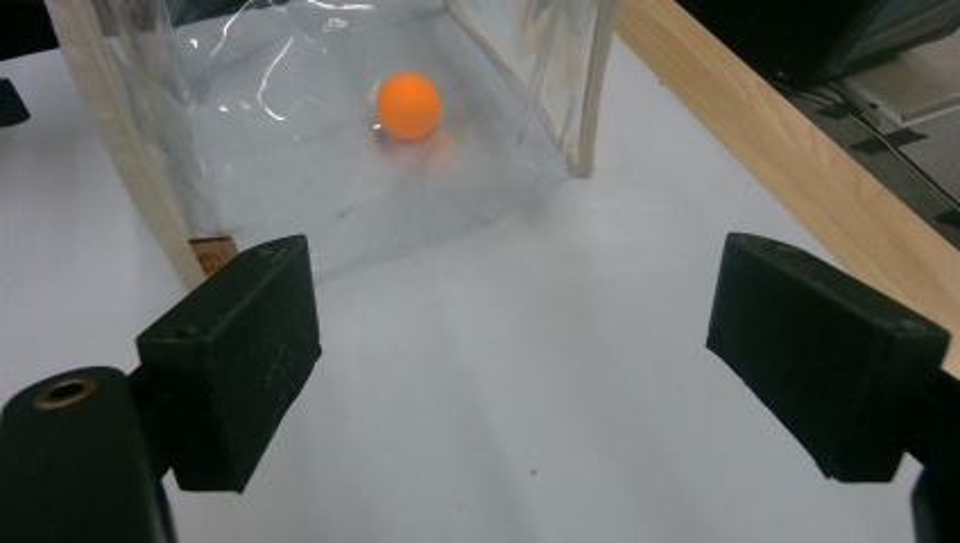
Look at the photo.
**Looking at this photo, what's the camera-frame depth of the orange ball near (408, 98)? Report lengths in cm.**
30.6 cm

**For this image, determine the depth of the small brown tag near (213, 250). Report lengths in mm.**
217 mm

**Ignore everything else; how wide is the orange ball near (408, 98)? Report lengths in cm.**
4.0 cm

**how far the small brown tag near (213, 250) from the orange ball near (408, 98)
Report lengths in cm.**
15.1 cm

